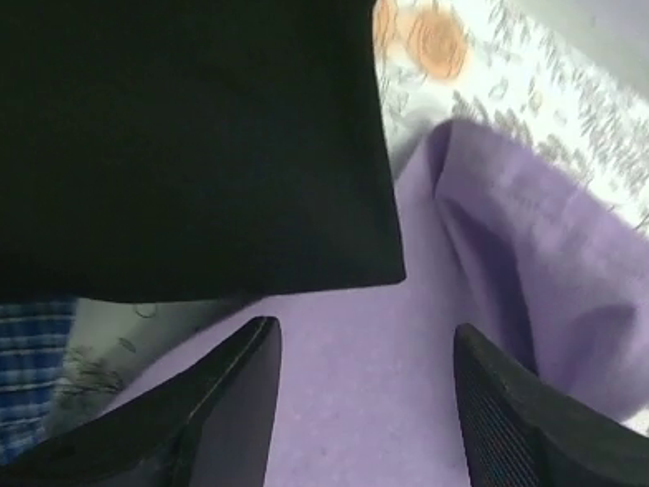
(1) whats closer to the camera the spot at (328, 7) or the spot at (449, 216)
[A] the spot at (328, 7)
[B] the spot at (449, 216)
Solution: A
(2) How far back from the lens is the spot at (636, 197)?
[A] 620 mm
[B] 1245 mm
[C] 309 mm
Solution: C
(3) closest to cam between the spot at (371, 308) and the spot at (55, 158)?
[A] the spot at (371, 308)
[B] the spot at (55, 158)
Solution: B
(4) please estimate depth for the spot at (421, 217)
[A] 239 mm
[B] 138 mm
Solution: A
